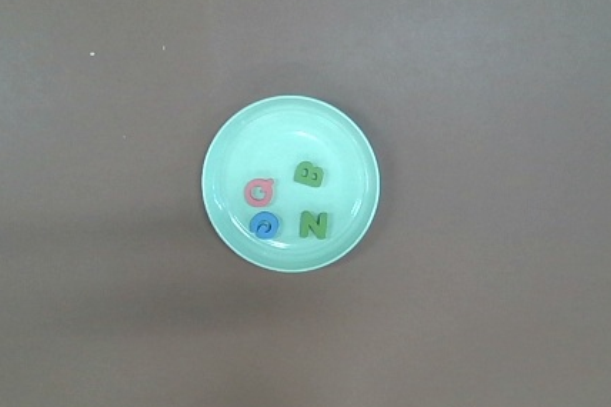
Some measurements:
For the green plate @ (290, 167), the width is 0.197 metres.
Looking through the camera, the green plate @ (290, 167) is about 0.633 metres away.
